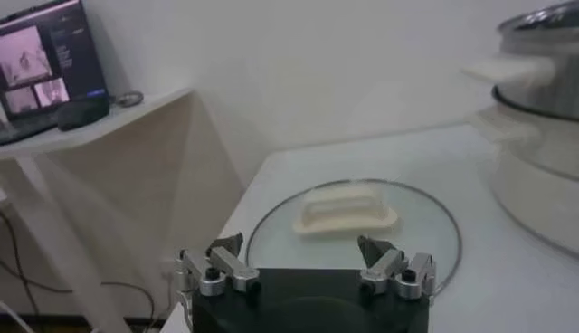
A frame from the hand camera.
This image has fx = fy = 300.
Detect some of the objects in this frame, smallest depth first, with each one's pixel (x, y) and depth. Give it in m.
- white desk: [507, 280]; 0.295 m
- white steamer pot: [535, 176]; 0.308 m
- glass pot lid: [559, 22]; 0.360 m
- glass pot lid: [424, 224]; 0.393 m
- black computer mouse: [72, 115]; 0.522 m
- laptop: [49, 61]; 0.750 m
- white desk: [25, 185]; 0.830 m

